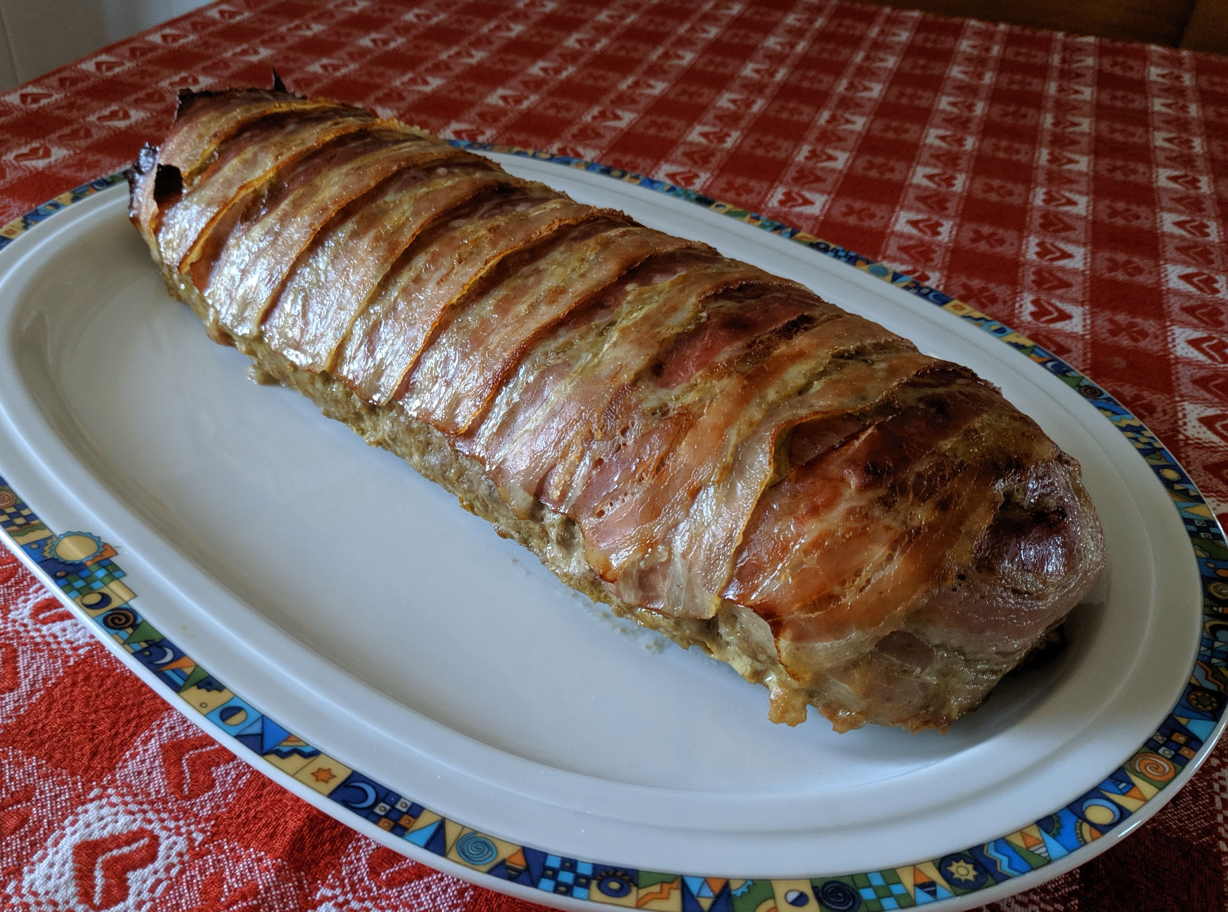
Prompt: Wider than 60 mm? I mean the bacon lattice wrap at (631, 409).
Response: yes

Prompt: how long is the bacon lattice wrap at (631, 409)
Response: 270 mm

